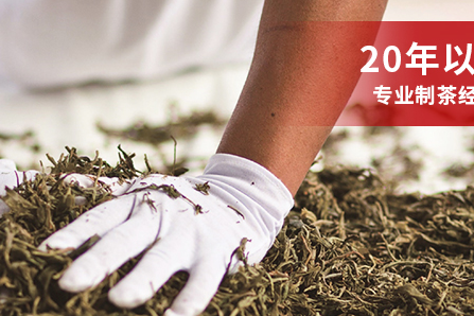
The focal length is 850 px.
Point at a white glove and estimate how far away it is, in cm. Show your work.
Position in the image: (177, 232)
Opposite edges: (58, 281), (292, 196)
Apparent size = √((292 − 58)² + (281 − 196)²) = 249 px
True size ≈ 18.5 cm
Depth = focal length × true size / apparent size = 850 × 18.5 / 249 = 63.2 cm
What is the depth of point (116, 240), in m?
0.602
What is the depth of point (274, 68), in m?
0.701
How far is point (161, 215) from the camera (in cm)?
63.5
